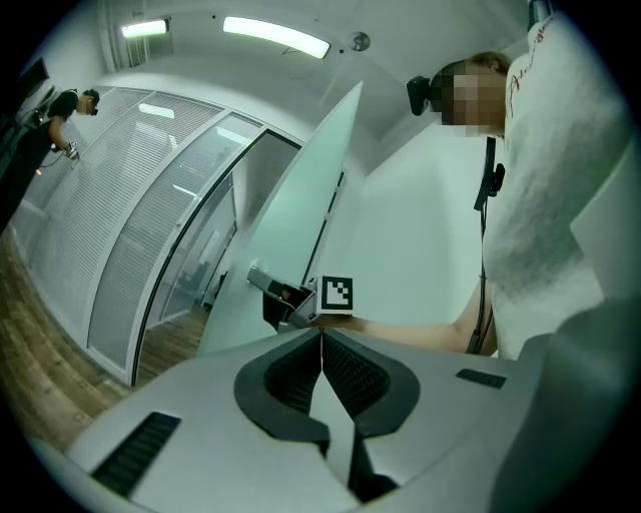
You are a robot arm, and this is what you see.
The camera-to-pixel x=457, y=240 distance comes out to 51.0 cm.
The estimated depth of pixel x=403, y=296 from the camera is 64.3 cm.
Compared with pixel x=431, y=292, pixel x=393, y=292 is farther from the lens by 16.6 cm.
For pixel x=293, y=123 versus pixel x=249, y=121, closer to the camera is pixel x=249, y=121.
